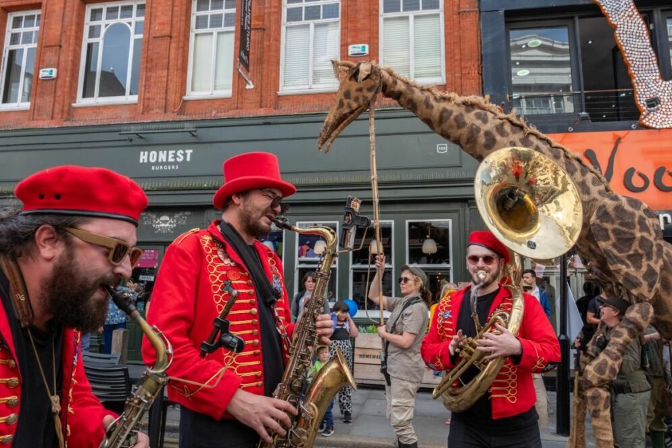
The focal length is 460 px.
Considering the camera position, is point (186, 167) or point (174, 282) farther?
point (186, 167)

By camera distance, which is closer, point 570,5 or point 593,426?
point 593,426

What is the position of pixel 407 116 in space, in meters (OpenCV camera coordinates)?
(1.68, -2.53, 10.85)

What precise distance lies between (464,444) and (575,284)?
8.25 meters

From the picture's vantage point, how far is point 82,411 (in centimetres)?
212

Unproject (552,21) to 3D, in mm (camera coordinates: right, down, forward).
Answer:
(5197, -4865, 11086)

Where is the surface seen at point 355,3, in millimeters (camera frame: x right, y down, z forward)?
(501, -5551, 11588)

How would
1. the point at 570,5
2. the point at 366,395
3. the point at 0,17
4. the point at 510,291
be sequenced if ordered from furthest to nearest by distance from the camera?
1. the point at 0,17
2. the point at 570,5
3. the point at 366,395
4. the point at 510,291

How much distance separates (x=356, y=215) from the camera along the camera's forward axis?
354cm

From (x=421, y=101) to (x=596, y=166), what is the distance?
6746 mm

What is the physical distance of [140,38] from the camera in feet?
42.5

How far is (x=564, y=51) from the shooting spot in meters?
11.0

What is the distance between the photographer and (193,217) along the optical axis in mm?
11622

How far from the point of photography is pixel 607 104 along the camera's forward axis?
1106cm

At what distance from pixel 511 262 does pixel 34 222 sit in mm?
2971

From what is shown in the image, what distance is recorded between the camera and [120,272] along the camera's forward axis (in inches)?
75.1

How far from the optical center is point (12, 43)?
13744 mm

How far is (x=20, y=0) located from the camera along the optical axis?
522 inches

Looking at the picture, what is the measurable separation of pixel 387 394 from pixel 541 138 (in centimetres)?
373

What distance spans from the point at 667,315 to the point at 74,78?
47.1ft

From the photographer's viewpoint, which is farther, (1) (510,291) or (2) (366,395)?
(2) (366,395)

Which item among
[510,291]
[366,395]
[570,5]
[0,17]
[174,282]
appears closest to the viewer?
[174,282]

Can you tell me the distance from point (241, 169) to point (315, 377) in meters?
1.50
